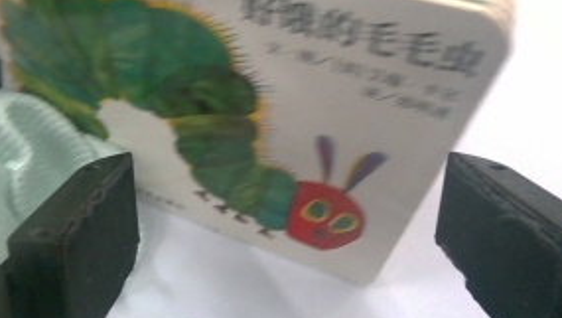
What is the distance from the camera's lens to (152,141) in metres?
0.15

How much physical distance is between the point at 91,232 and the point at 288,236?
106mm

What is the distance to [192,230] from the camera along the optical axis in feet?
0.63

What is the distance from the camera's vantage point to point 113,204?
8.1cm

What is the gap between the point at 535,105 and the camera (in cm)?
24.6

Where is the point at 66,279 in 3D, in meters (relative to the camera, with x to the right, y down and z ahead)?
(-0.033, 0.019, 0.064)

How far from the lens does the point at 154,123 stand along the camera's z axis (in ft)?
0.48

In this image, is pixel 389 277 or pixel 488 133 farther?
pixel 488 133

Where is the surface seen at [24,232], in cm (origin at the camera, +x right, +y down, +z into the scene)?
(-4.0, 1.1, 6.4)

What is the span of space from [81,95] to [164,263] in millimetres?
78

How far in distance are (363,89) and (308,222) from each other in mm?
67

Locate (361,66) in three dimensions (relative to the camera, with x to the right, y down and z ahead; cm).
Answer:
(1.8, -2.1, 10.0)

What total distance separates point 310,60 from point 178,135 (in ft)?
0.20

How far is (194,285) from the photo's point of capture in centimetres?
17.7

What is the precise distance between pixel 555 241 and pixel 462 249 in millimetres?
24

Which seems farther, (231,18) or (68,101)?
(68,101)

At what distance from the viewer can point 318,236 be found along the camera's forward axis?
162 mm

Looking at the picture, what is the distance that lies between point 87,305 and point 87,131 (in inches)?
4.44

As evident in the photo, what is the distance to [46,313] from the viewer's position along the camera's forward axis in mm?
65

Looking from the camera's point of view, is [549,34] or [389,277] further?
[549,34]

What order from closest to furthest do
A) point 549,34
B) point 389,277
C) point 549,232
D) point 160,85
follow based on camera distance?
point 549,232, point 160,85, point 389,277, point 549,34

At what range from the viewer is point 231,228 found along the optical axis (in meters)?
0.18

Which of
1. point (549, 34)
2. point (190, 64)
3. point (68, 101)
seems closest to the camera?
point (190, 64)
